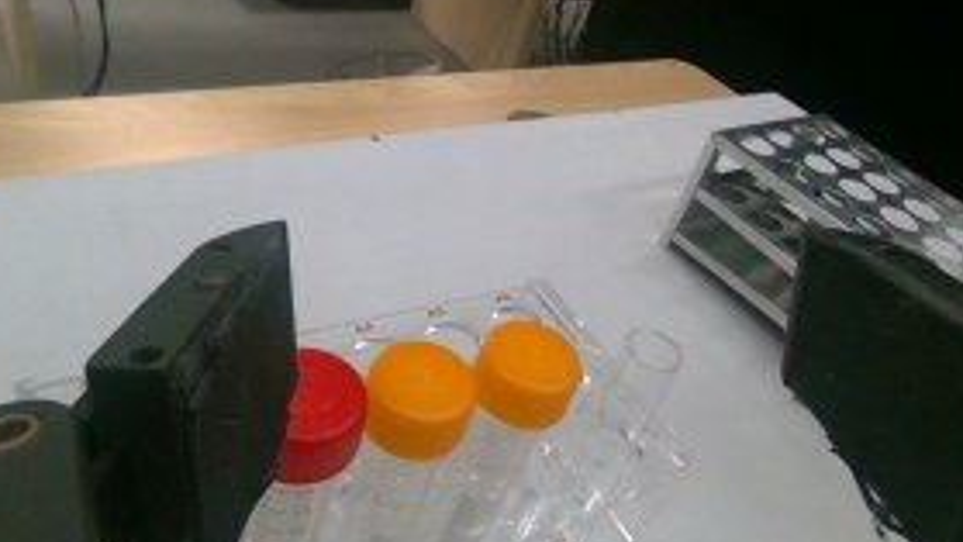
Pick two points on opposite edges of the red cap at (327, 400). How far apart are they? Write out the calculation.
Physical size ~ 2.0 cm
Opposite edges: (315, 480), (335, 357)
Size in the image = sqrt((335 - 315)**2 + (480 - 357)**2) = 125 px
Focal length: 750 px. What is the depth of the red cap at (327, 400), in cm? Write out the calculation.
Depth = focal length * physical size / size in the image = 750 * 2.0 / 125 = 12.0 cm
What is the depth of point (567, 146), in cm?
48.4
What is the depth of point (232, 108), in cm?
46.2
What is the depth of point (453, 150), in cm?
44.8
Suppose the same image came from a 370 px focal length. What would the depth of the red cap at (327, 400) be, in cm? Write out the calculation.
Depth = focal length * physical size / size in the image = 370 * 2.0 / 125 = 5.9 cm
